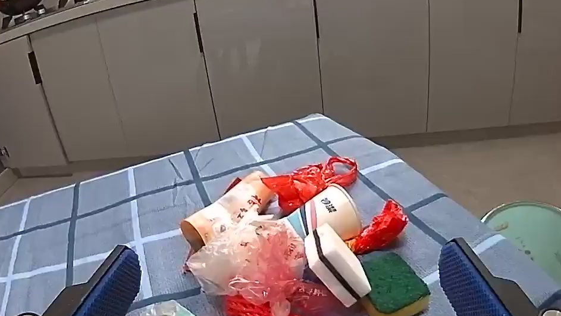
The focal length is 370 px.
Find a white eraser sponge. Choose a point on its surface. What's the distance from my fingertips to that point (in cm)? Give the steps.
Where the fingertips would meet: pixel (285, 237), depth ≈ 13.1 cm
White eraser sponge: pixel (335, 263), depth ≈ 28.1 cm
Forward = object depth − fingertip depth = 28.1 − 13.1 = 15.0 cm
Right of the fingertips ≈ 4.0 cm
Down from the fingertips ≈ 6.3 cm
Total distance = √(forward² + right² + down²) = √(15.0² + 4.0² + 6.3²) = 16.8 cm
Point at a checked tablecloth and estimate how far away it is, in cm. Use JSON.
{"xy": [53, 228], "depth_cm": 46.7}
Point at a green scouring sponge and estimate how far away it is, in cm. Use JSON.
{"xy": [395, 287], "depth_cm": 30.0}
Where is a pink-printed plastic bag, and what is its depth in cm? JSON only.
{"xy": [249, 257], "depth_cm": 28.2}
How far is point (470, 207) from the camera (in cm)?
112.4
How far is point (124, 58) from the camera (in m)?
1.34
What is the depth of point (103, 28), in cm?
128.4
